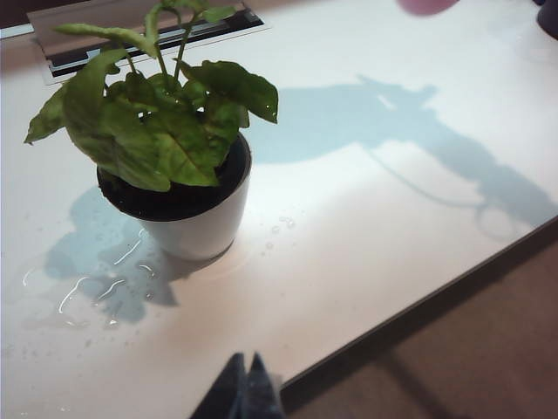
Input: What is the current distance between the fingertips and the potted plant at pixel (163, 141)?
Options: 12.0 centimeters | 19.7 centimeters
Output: 19.7 centimeters
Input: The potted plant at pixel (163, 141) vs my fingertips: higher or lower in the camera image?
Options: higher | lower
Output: higher
